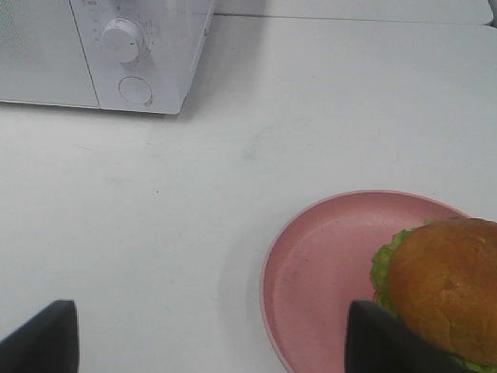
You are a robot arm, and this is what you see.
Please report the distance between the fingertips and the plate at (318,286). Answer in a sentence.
Distance is 28.6 centimetres.
